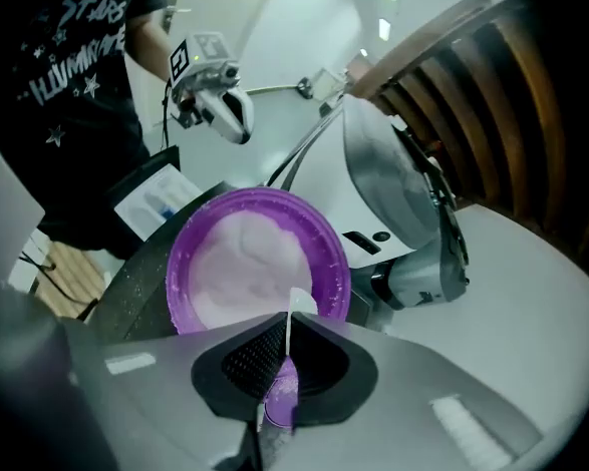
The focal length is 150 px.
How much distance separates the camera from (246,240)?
172 mm

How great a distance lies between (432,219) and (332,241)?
1.207ft

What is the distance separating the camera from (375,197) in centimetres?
32.3

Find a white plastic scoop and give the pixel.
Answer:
(300, 303)

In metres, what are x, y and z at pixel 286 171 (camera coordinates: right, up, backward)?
(-0.031, 0.253, -0.574)

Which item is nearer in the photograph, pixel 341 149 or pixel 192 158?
pixel 341 149

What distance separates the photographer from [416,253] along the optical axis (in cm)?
69.8

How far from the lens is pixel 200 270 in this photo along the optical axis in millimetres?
142

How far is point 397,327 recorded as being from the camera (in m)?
0.993

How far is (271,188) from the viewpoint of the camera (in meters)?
0.142

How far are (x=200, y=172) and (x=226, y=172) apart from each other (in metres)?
0.217

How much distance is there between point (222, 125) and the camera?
18.3 cm

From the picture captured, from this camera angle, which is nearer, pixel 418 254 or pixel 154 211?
pixel 154 211

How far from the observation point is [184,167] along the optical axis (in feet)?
3.303

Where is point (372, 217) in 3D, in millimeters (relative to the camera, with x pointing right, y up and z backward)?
(205, 47, -370)

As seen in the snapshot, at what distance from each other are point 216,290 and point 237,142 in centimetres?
20.9

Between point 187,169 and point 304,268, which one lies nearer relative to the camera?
point 304,268

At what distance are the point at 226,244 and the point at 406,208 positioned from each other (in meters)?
0.392
